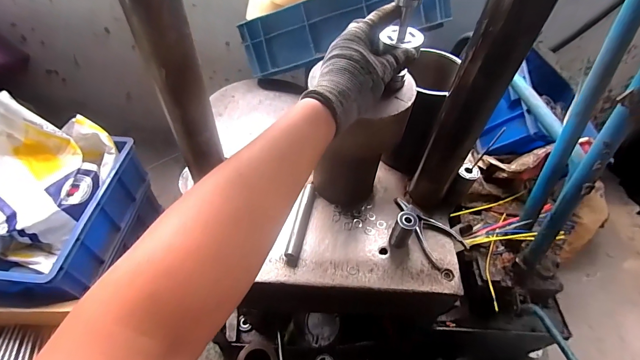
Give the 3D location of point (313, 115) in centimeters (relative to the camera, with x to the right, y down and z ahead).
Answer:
(-0.6, -6.3, 32.0)

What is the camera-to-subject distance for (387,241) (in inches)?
21.56

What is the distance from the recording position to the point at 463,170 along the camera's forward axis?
1.823 ft

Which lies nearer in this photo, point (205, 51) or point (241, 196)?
point (241, 196)

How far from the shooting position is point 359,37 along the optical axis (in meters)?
0.361

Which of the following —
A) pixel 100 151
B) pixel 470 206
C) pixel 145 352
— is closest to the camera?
pixel 145 352

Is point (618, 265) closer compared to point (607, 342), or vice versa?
point (607, 342)

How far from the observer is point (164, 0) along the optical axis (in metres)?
0.345

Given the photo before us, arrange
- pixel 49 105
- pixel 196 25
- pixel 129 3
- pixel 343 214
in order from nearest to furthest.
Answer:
pixel 129 3 → pixel 343 214 → pixel 196 25 → pixel 49 105

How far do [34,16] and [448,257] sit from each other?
4.226 ft

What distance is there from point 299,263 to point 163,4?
0.383m

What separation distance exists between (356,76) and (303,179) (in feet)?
0.407

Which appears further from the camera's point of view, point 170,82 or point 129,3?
point 170,82

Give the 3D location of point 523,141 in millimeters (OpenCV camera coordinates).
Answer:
(443, -83, 712)

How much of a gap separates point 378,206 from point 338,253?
12.1 centimetres

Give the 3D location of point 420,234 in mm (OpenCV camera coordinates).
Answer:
(167, 90, 544)

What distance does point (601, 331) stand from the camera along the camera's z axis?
902 mm

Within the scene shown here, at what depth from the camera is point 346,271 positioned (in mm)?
509

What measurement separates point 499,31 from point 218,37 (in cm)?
85.9

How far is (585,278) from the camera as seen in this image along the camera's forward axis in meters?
0.993

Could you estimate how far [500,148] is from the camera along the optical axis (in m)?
0.736

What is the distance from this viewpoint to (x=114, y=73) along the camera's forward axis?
1087mm

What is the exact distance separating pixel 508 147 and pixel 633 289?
70.9 centimetres
